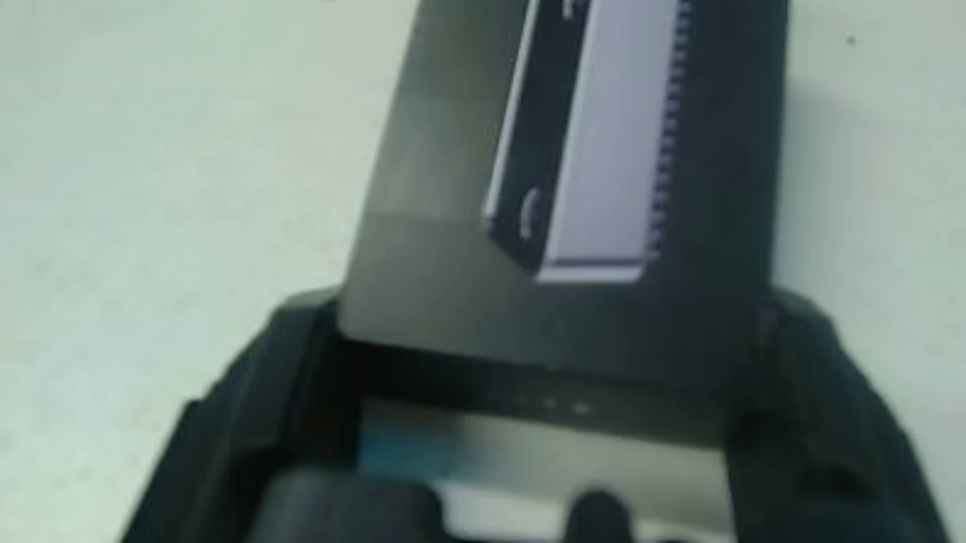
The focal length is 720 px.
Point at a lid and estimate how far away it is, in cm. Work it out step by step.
Pixel: (607, 84)
Edges: (413, 32), (782, 93)
Span in pixels = sqrt((782 - 413)**2 + (93 - 32)**2) = 374 px
True span ~ 5.4 cm
Distance from the camera = focal length * true span / span in pixels = 720 * 5.4 / 374 = 10.4 cm
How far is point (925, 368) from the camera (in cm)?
13.2
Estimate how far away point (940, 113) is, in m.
0.171
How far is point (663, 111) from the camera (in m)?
0.101
